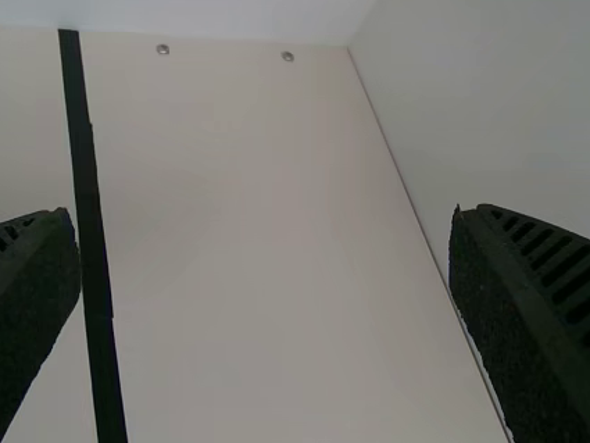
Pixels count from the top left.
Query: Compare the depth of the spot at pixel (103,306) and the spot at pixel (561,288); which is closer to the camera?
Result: Weighing the spot at pixel (103,306) against the spot at pixel (561,288) for camera distance, the nearer is the spot at pixel (561,288).
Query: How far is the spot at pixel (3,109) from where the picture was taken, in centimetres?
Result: The range from the camera to the spot at pixel (3,109) is 45.6 centimetres.
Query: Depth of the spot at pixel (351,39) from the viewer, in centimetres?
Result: Along the camera's viewing axis, the spot at pixel (351,39) is 64.4 centimetres out.
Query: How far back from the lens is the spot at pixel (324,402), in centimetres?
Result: Relative to the camera, the spot at pixel (324,402) sits at a depth of 42.9 centimetres.
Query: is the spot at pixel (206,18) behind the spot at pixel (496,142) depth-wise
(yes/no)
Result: yes
